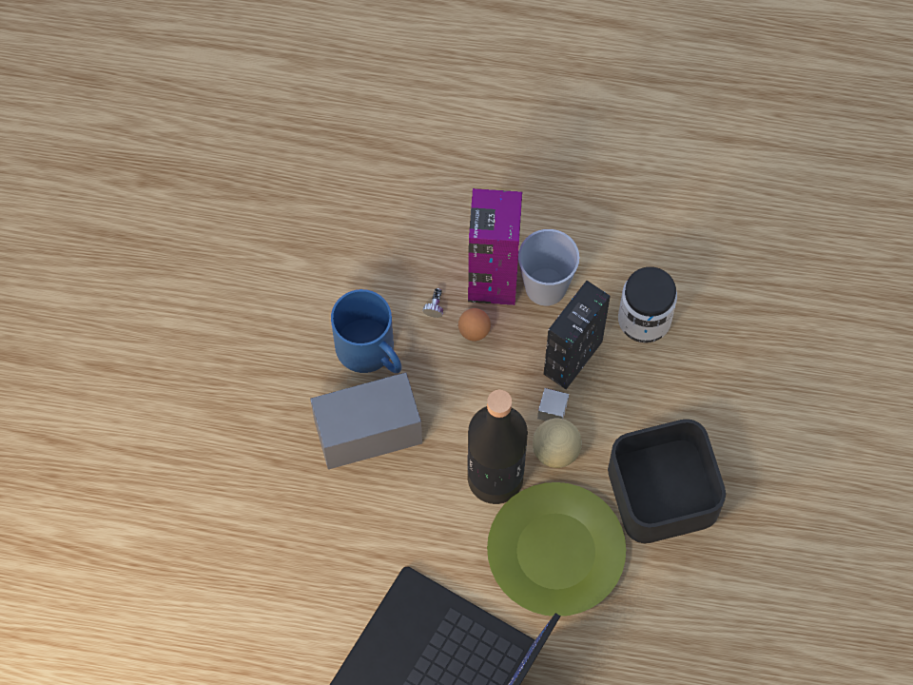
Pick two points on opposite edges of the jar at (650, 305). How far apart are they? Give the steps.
Real size ≈ 7.2 cm
Endpoints: (621, 298), (673, 311)
Size in the image = sqrt((673 - 621)^2 + (311 - 298)^2) = 54 px
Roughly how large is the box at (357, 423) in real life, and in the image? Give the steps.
Real size ≈ 13.5 cm
Endpoints: (318, 434), (416, 407)
Size in the image = sqrt((416 - 318)^2 + (434 - 407)^2) = 102 px
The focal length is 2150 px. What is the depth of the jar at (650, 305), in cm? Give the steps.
Depth = focal length * real size / size in the image = 2150 * 7.2 / 54 = 286.7 cm
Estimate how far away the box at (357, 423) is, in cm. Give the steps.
Depth = focal length * real size / size in the image = 2150 * 13.5 / 102 = 284.6 cm
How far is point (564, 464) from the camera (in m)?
2.872
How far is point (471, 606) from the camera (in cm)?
282.7
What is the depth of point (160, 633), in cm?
282.6
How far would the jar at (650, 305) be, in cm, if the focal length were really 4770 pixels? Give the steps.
Depth = focal length * real size / size in the image = 4770 * 7.2 / 54 = 636.0 cm
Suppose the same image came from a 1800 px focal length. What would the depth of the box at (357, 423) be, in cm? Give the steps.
Depth = focal length * real size / size in the image = 1800 * 13.5 / 102 = 238.2 cm
